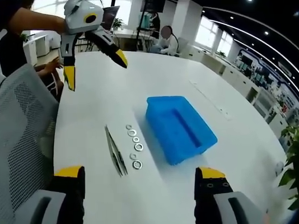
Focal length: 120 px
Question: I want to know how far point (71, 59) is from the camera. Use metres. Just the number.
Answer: 0.172

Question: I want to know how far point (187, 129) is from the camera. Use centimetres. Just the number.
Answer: 31.7

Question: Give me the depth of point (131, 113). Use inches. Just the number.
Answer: 12.4

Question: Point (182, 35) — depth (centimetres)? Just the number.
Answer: 344.9

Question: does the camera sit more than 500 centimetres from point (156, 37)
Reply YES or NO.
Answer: NO.

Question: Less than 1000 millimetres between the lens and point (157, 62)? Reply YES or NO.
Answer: YES.

